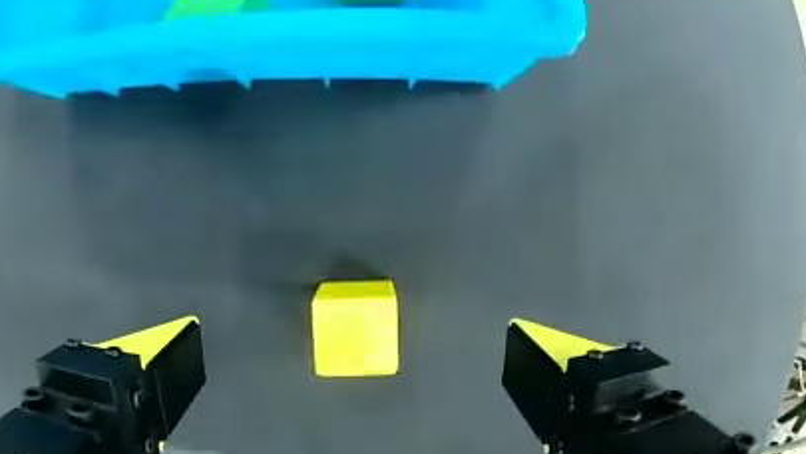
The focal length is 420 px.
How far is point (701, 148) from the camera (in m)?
0.169
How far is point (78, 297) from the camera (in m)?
0.177
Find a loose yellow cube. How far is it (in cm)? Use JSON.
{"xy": [353, 327], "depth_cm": 14.0}
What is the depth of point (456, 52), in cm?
12.8
